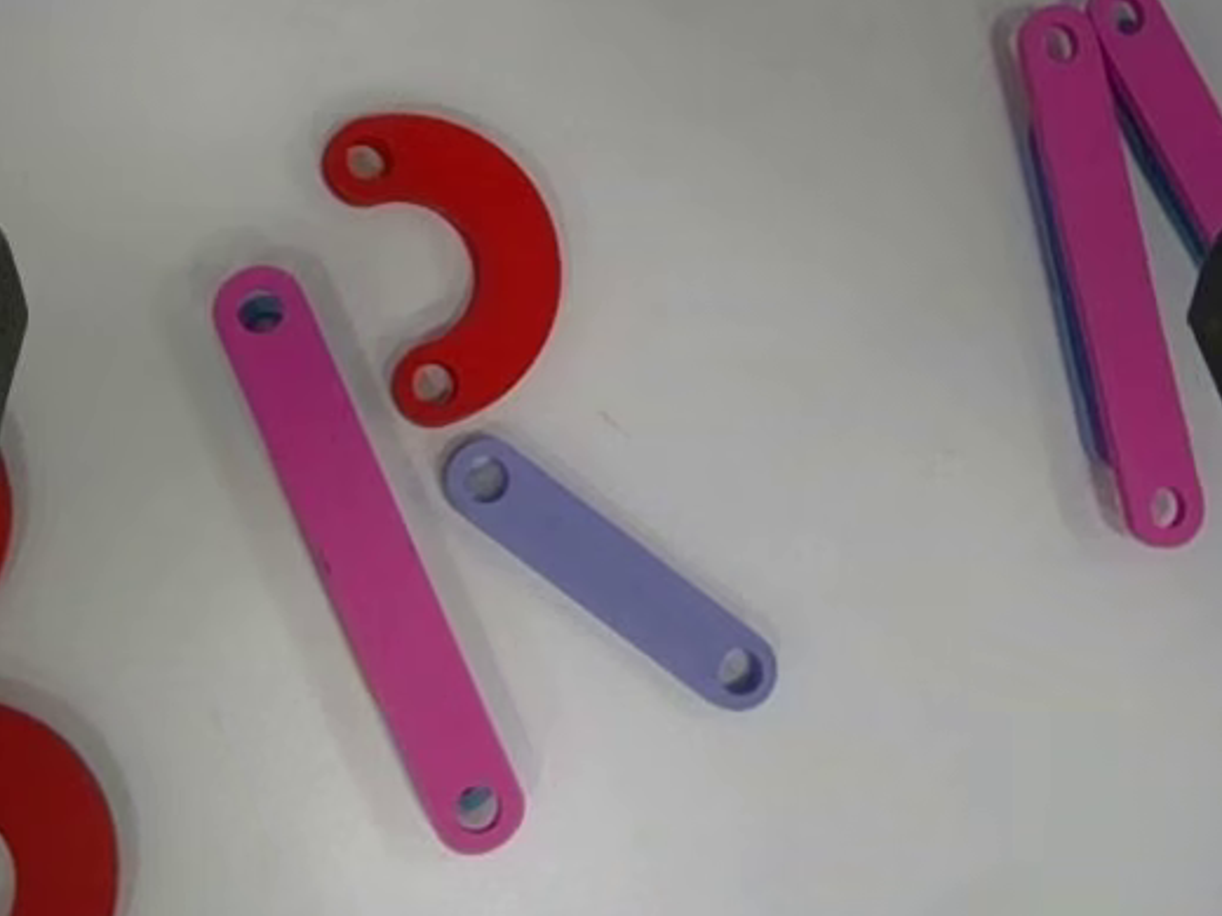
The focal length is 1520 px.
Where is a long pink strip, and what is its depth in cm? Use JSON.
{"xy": [1075, 135], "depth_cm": 35.8}
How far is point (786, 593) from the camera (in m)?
0.343
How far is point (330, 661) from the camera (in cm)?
32.2
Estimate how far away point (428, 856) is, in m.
0.322
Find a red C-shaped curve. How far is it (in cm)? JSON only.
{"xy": [1, 762], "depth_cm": 30.2}
